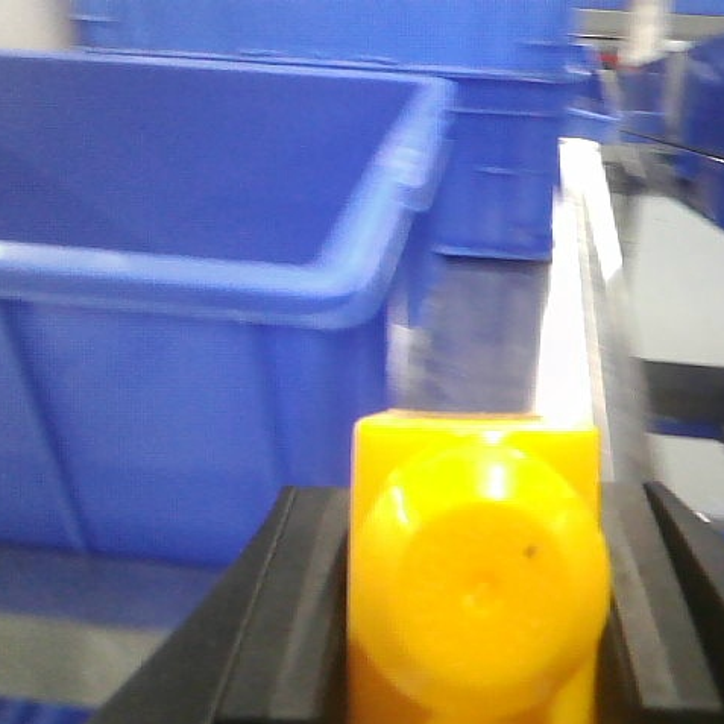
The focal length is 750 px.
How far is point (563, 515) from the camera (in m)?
0.080
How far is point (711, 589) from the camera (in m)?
0.084
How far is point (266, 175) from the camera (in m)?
0.594
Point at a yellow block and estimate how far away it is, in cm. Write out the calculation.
Pixel: (478, 562)
Edge pixels: (351, 569), (607, 569)
Size in pixels = 607 - 351 = 256 px
Real size ≈ 2.9 cm
Distance = focal length * real size / size in pixels = 750 * 2.9 / 256 = 8.5 cm
